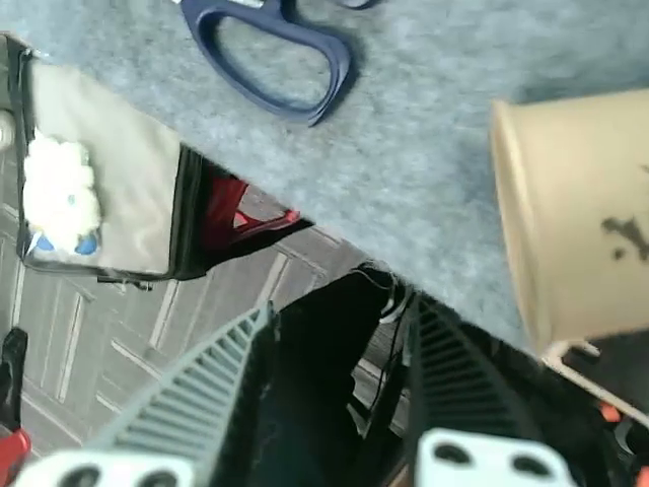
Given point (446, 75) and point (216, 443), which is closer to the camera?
point (216, 443)

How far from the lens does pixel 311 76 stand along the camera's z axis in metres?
0.167

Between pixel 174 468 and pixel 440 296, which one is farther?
pixel 440 296

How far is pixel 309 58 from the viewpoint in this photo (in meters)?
0.165

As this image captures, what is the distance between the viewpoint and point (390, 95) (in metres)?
0.162

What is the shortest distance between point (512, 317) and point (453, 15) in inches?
4.31

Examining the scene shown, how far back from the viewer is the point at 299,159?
7.06 inches

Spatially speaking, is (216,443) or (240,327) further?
(240,327)

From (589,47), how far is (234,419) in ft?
0.485

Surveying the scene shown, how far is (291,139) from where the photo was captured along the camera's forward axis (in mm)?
177

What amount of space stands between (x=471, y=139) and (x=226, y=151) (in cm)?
9.3

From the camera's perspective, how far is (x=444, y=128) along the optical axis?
0.162 m

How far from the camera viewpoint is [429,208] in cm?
17.2

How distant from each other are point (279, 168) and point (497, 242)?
87 mm

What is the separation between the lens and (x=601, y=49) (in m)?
0.143

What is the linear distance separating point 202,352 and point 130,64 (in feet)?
0.439

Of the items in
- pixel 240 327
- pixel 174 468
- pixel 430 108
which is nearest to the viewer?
pixel 174 468

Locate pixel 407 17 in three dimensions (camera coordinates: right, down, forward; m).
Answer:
(0.030, -0.073, 0.153)

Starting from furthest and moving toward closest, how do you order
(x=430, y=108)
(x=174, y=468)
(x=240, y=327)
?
(x=430, y=108), (x=240, y=327), (x=174, y=468)

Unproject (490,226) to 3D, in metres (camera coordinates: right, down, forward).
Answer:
(0.063, -0.005, 0.168)

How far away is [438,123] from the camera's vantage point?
161mm

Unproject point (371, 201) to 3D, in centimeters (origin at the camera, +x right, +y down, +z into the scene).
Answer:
(2.2, -1.5, 17.7)
